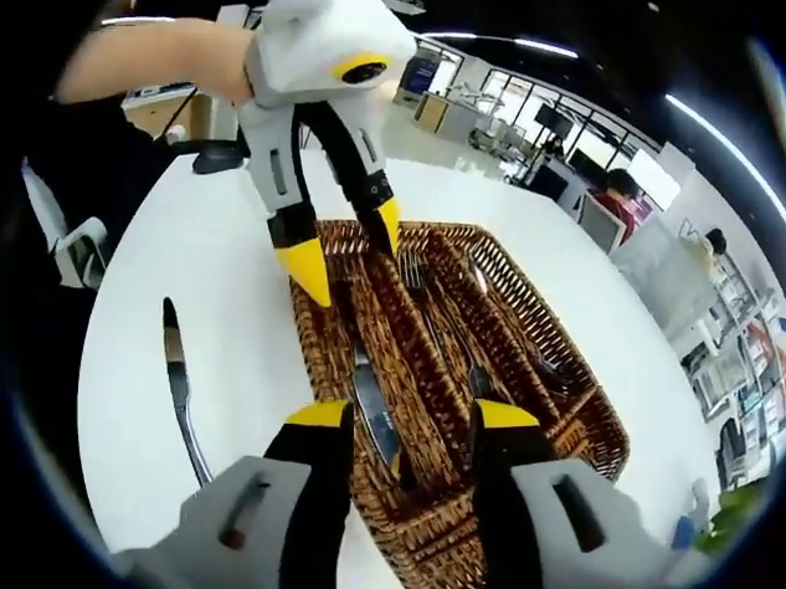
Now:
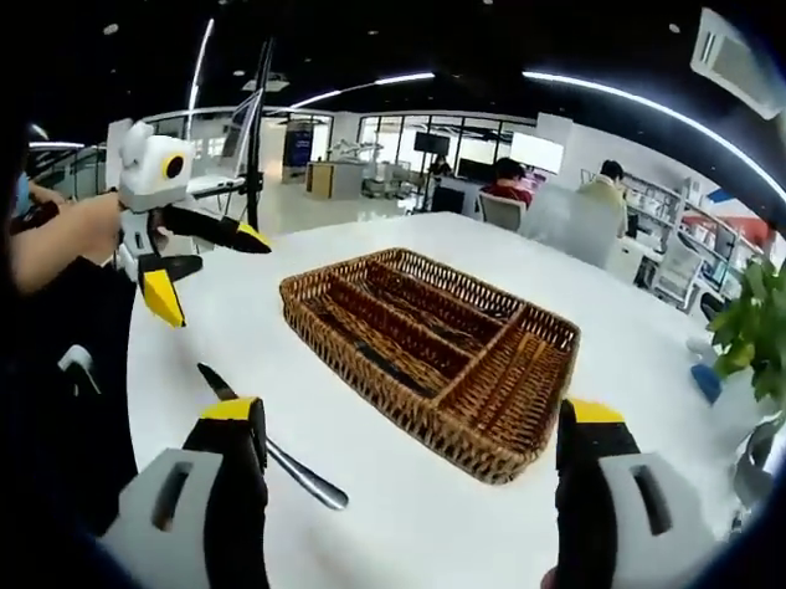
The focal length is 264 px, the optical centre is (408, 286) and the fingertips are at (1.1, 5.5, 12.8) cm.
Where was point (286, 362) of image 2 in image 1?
[259, 340]
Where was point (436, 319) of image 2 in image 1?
[483, 355]
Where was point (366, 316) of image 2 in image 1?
[393, 317]
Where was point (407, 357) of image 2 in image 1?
[417, 406]
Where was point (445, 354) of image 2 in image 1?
[463, 433]
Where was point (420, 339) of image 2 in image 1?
[441, 396]
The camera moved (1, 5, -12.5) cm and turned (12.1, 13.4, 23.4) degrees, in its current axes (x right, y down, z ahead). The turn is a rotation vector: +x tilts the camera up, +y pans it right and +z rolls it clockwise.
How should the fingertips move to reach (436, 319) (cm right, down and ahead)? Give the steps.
Same point in image 1: (483, 355)
Lens distortion: small
With the camera's turn undone = (483, 355) rotated by (-12.1, -13.4, -23.4) degrees = (456, 387)
Disparity in y = 387 - 319 = 68 px
Pixels from centre = 387 - 286 = 101 px
Depth = (focal length · move down - pixels from centre · move ahead) / disparity = (264 · 5 - 101 · (-12.5)) / 68 = (1320 - (-1262.5)) / 68 = 2582.5 / 68 = 38.0 cm
Right of the camera = (x - centre x) · depth / focal length = (436 - 408) · 38.0 / 264 = 4.0 cm
Down from the camera = (y - centre y) · depth / focal length = (319 - 286) · 38.0 / 264 = 4.8 cm
From the fingertips = (right, down, depth) - fingertips = (4.0, 4.8, 38.0) - (1.1, 5.5, 12.8) = (2.9, -0.7, 25.2) cm
Is that point where the fingertips would close? no
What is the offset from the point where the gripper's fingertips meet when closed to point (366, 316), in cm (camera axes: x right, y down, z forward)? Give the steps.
Same point in image 1: (393, 317)
Lens distortion: small
With the camera's turn undone = (393, 317) rotated by (-12.1, -13.4, -23.4) degrees = (355, 394)
Disparity in y = 394 - 316 = 78 px
Pixels from centre = 394 - 286 = 108 px
Depth = (focal length · move down - pixels from centre · move ahead) / disparity = (264 · 5 - 108 · (-12.5)) / 78 = (1320 - (-1350)) / 78 = 2670 / 78 = 34.2 cm
Right of the camera = (x - centre x) · depth / focal length = (366 - 408) · 34.2 / 264 = -5.4 cm
Down from the camera = (y - centre y) · depth / focal length = (316 - 286) · 34.2 / 264 = 3.9 cm
From the fingertips = (right, down, depth) - fingertips = (-5.4, 3.9, 34.2) - (1.1, 5.5, 12.8) = (-6.5, -1.6, 21.4) cm
Is that point where the fingertips would close? no
